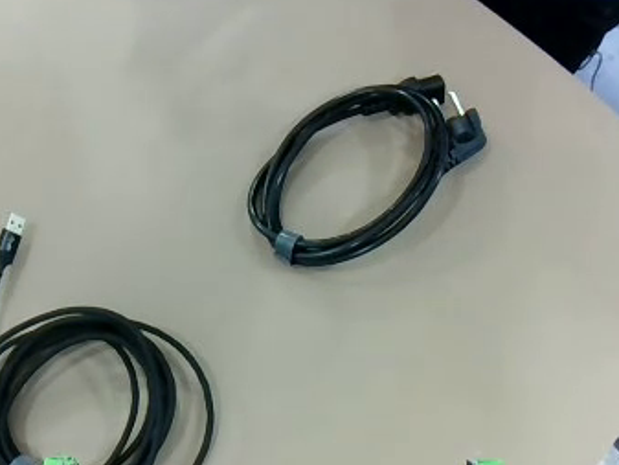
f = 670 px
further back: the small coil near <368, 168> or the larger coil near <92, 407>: the small coil
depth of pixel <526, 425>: 16 inches
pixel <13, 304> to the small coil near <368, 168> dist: 10 inches
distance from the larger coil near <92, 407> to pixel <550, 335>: 12 inches
